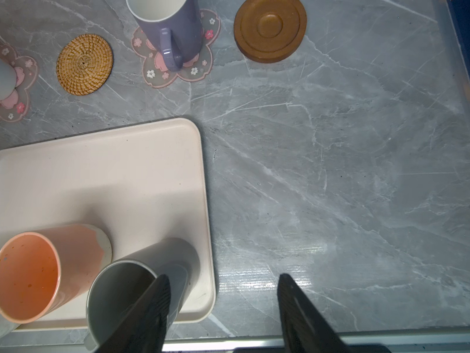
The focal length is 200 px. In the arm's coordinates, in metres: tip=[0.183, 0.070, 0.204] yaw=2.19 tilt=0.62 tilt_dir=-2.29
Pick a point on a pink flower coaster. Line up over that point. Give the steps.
Pink flower coaster: pixel (158, 76)
Going straight down, the gripper lands at: (243, 227)
Offset right in the image: about -0.135 m
Offset up in the image: about 0.226 m
Image right, in the arm's axes = (cos(yaw), sin(yaw)) = (cos(2.19), sin(2.19)) = (-0.580, 0.814)
Image up, in the arm's axes = (-sin(yaw), cos(yaw)) = (-0.814, -0.580)
Move = offset right * image right + offset up * image up = -0.135 * (-0.580, 0.814) + 0.226 * (-0.814, -0.580) = (-0.106, -0.241) m
New position = tip + move = (0.183, 0.070) + (-0.106, -0.241) = (0.077, -0.171) m
Distance to move = sqrt((-0.106)^2 + (-0.241)^2) = 0.263 m
Lined up to begin with (within 0.02 m)? 0.263 >= 0.02, so no
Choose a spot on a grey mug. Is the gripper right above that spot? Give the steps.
Grey mug: pixel (168, 20)
Going straight down, the gripper lands at: (243, 227)
Offset right in the image: about -0.079 m
Offset up in the image: about 0.238 m
Image right, in the arm's axes = (cos(yaw), sin(yaw)) = (cos(2.19), sin(2.19)) = (-0.580, 0.814)
Image up, in the arm's axes = (-sin(yaw), cos(yaw)) = (-0.814, -0.580)
Move = offset right * image right + offset up * image up = -0.079 * (-0.580, 0.814) + 0.238 * (-0.814, -0.580) = (-0.148, -0.202) m
New position = tip + move = (0.183, 0.070) + (-0.148, -0.202) = (0.035, -0.132) m
Distance to move = sqrt((-0.148)^2 + (-0.202)^2) = 0.250 m
Lined up (within 0.02 m)? 0.250 >= 0.02, so no
